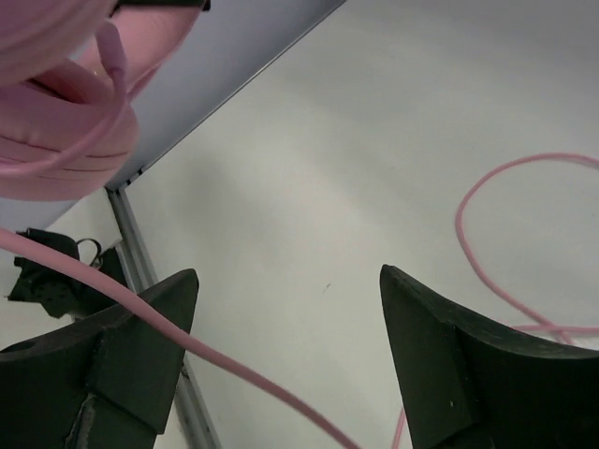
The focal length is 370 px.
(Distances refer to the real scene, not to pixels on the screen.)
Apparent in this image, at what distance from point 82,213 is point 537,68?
0.752 m

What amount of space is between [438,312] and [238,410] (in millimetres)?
352

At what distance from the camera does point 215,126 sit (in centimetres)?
64.9

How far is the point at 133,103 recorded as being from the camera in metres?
0.663

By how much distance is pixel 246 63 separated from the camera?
71.6 centimetres

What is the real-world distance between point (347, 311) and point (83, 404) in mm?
331

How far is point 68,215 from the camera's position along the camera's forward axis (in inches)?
27.81

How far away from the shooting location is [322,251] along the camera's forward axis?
43.5 cm

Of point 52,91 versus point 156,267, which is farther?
point 156,267

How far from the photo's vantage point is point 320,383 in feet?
1.187

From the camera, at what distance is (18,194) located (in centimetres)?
13.7

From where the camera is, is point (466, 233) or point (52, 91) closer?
point (52, 91)

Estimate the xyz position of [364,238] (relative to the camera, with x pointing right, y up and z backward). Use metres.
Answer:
(0.071, -0.012, -0.420)

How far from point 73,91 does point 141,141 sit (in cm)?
61.4

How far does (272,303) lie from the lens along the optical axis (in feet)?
1.407

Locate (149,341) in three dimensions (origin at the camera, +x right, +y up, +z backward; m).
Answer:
(-0.042, -0.032, -0.102)

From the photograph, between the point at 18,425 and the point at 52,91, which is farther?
the point at 52,91
